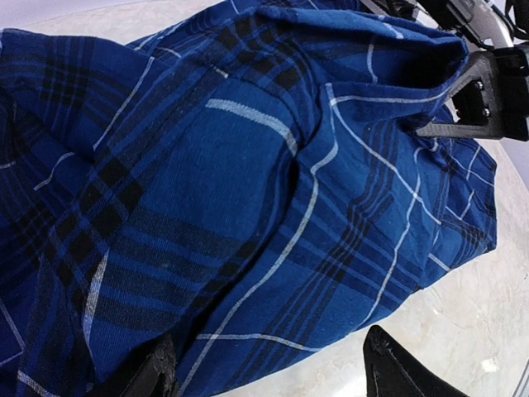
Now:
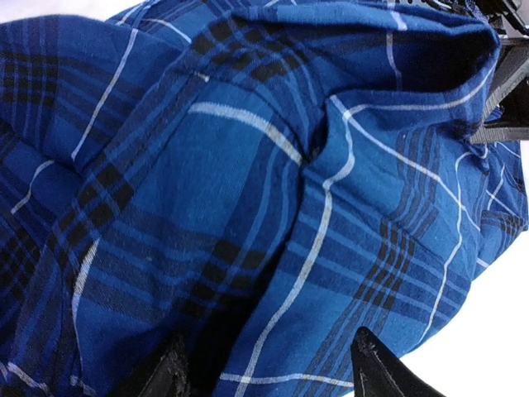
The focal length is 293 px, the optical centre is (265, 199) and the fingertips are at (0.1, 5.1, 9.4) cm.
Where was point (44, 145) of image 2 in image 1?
[68, 139]
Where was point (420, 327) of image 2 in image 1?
[367, 302]
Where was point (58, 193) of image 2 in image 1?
[75, 178]
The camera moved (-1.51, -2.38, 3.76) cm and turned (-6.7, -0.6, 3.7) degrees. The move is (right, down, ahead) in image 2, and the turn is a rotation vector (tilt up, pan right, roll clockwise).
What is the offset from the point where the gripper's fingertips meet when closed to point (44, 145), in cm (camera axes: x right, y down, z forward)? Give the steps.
Match in image 1: (68, 139)
Lens distortion: significant, but it mostly cancels in the depth
With the camera's turn undone = (68, 139) rotated by (6.7, 0.6, -3.7) degrees = (62, 116)
Shift in y = 116 - 145 = -29 px
Pixels from centre = 116 - 199 = -83 px
Depth = (focal length · move down - pixels from centre · move ahead) / shift = (293 · (-2.38) - (-83) · 3.76) / (-29) = (-697.34 - (-312.08)) / (-29) = -385.26 / (-29) = 13.3 cm
Right of the camera ≈ -12.7 cm
Down from the camera ≈ -3.1 cm
Offset = (right, down, depth) - fingertips = (-12.7, -3.1, 13.3) - (0.1, 5.1, 9.4) = (-12.8, -8.2, 3.9) cm
Would closing now pinch that exact spot? no
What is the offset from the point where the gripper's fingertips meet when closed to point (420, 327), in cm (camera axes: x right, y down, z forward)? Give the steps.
Match in image 1: (367, 302)
Lens distortion: too large to triangulate
Estimated depth ≈ 13.5 cm
Right of the camera ≈ 8.6 cm
Down from the camera ≈ 7.1 cm
Offset = (right, down, depth) - fingertips = (8.6, 7.1, 13.5) - (0.1, 5.1, 9.4) = (8.5, 2.0, 4.1) cm
Would closing now pinch that exact spot? no
